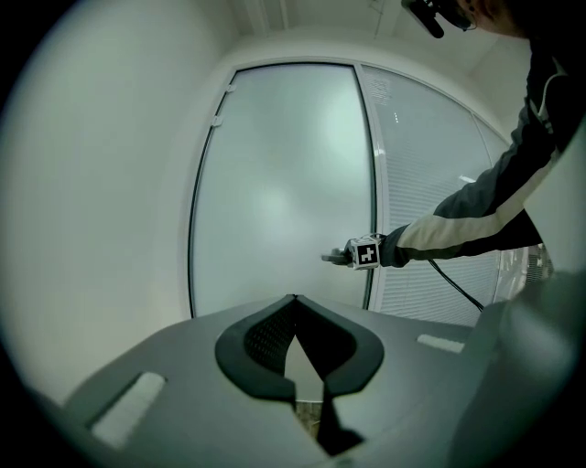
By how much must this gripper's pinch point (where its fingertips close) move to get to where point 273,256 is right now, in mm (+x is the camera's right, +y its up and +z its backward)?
(-87, -41, -423)

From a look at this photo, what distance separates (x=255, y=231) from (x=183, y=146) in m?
0.60

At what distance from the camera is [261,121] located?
0.56 meters

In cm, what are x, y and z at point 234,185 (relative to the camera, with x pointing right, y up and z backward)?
(-25.4, 20.6, -55.6)

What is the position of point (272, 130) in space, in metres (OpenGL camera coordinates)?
(-0.097, 0.474, -0.550)

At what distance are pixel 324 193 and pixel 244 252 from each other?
402 millimetres

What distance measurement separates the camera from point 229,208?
0.55 meters

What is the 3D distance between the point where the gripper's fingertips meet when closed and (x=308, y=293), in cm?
45.0

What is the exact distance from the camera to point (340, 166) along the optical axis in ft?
1.71

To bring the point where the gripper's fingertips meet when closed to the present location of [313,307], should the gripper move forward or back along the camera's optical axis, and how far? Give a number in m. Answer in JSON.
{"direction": "back", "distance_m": 0.021}

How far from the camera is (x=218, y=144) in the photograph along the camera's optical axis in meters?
0.57

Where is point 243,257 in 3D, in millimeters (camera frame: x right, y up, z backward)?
(-206, -102, -543)

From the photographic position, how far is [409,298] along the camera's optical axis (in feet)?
1.51

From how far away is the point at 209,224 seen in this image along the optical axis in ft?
1.84

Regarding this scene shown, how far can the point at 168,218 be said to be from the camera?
52.0 cm

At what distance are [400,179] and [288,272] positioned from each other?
619mm

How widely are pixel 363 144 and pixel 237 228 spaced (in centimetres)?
65.7

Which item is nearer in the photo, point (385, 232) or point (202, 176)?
point (385, 232)

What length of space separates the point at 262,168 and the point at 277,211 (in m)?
0.20

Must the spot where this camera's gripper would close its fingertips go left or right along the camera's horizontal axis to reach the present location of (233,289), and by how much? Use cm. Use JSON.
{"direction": "left", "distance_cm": 26.8}

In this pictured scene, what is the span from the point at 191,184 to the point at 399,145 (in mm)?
1009

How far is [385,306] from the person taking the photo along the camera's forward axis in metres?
0.47

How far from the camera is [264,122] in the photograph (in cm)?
55.5
